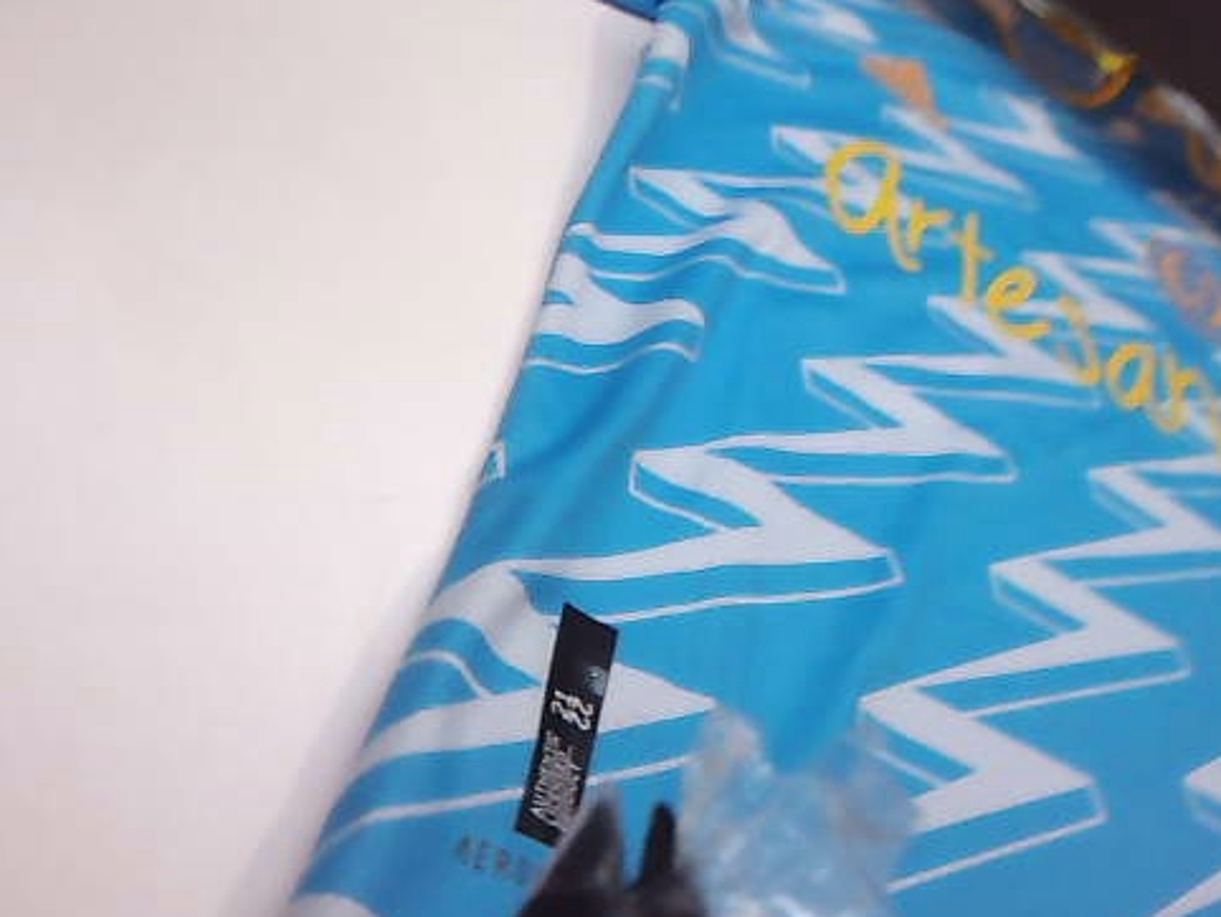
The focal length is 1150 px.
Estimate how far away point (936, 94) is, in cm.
55.7
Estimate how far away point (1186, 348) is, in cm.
56.1
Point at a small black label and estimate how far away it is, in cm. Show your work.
Location: (568, 758)
Opposite edges: (542, 842), (591, 617)
Span in pixels = √((591 - 542)² + (842 - 617)²) = 230 px
Physical span ≈ 5.1 cm
Distance = focal length · physical span / span in pixels = 1150 · 5.1 / 230 = 25.5 cm
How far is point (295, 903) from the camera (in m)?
0.198
